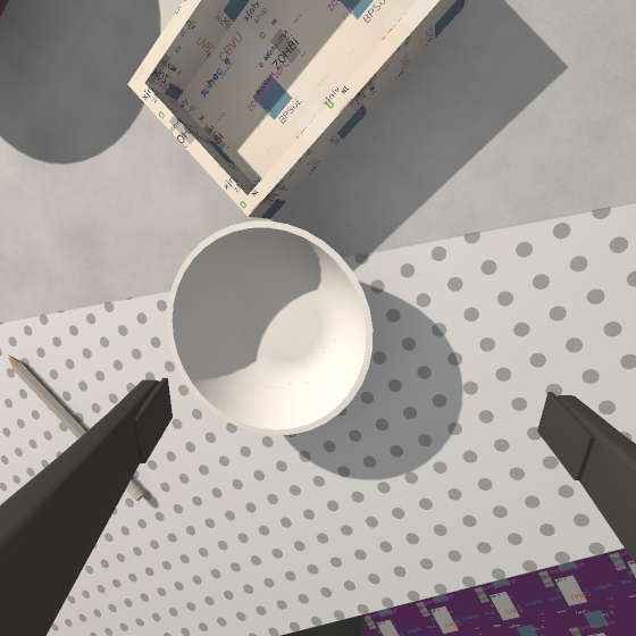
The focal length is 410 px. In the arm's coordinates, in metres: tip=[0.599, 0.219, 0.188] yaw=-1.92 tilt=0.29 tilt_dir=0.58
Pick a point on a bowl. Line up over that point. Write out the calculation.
Bowl: pixel (269, 327)
Where the gripper would land: (386, 330)
Error right in the image ≈ -0.063 m
Error up in the image ≈ -0.004 m
Image right, in the arm's axes = (cos(yaw), sin(yaw)) = (cos(-1.92), sin(-1.92)) = (-0.342, -0.940)
Image up, in the arm's axes = (-sin(yaw), cos(yaw)) = (0.940, -0.342)
Move = error right × image right + error up × image up = -0.063 × (-0.342, -0.940) + (-0.004) × (0.940, -0.342) = (0.018, 0.061) m
New position = tip + move = (0.599, 0.219) + (0.018, 0.061) = (0.617, 0.280) m
Distance to move = √(0.018² + 0.061²) = 0.064 m
Lined up before the move (within 0.02 m)? 0.064 ≥ 0.02, so no
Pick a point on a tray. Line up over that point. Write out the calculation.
Tray: pixel (278, 82)
Where the gripper would land: (386, 330)
Error right in the image ≈ -0.060 m
Error up in the image ≈ 0.117 m
Image right, in the arm's axes = (cos(yaw), sin(yaw)) = (cos(-1.92), sin(-1.92)) = (-0.342, -0.940)
Image up, in the arm's axes = (-sin(yaw), cos(yaw)) = (0.940, -0.342)
Move = error right × image right + error up × image up = -0.060 × (-0.342, -0.940) + 0.117 × (0.940, -0.342) = (0.131, 0.016) m
New position = tip + move = (0.599, 0.219) + (0.131, 0.016) = (0.730, 0.235) m
Distance to move = √(0.131² + 0.016²) = 0.132 m
Lined up before the move (within 0.02 m)? 0.132 ≥ 0.02, so no
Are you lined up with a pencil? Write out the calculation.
Pencil: pixel (61, 412)
Where the gripper would land: (386, 330)
Error right in the image ≈ -0.205 m
Error up in the image ≈ -0.074 m
Image right, in the arm's axes = (cos(yaw), sin(yaw)) = (cos(-1.92), sin(-1.92)) = (-0.342, -0.940)
Image up, in the arm's axes = (-sin(yaw), cos(yaw)) = (0.940, -0.342)
Move = error right × image right + error up × image up = -0.205 × (-0.342, -0.940) + (-0.074) × (0.940, -0.342) = (0.001, 0.218) m
New position = tip + move = (0.599, 0.219) + (0.001, 0.218) = (0.600, 0.437) m
Distance to move = √(0.001² + 0.218²) = 0.218 m
Lined up (within 0.02 m)? 0.218 ≥ 0.02, so no
